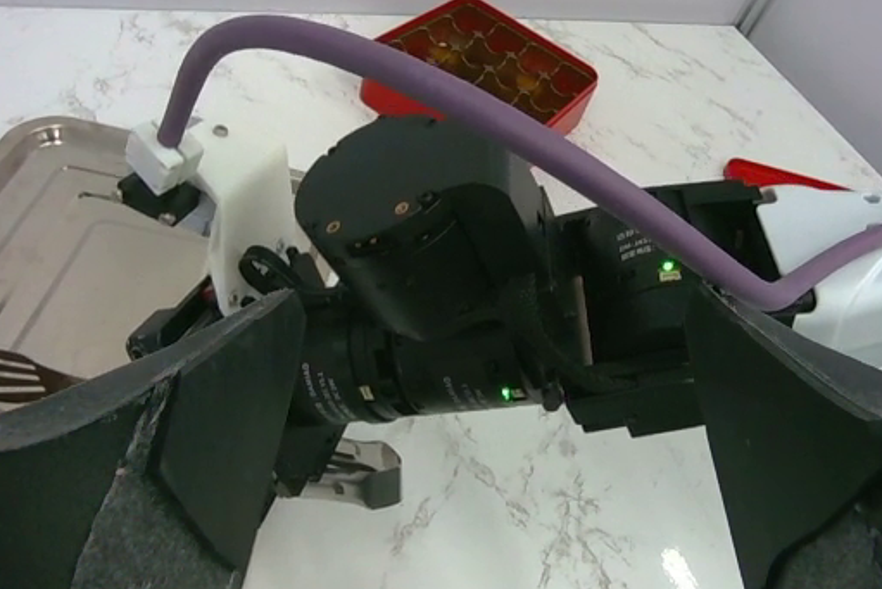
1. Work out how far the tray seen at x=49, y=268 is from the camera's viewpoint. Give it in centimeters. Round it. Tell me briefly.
Approximately 45 cm.
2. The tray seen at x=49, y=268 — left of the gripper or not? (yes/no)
yes
